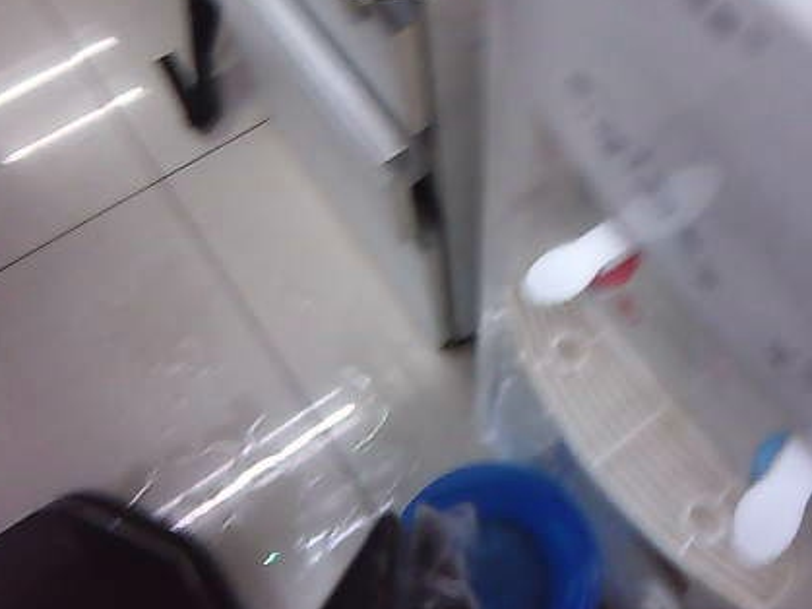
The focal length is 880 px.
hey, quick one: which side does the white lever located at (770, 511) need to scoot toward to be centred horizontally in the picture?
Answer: Left.
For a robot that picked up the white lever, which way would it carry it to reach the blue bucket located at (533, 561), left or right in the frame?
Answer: Left.
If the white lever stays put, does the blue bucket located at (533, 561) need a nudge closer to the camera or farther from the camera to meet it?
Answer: Closer.
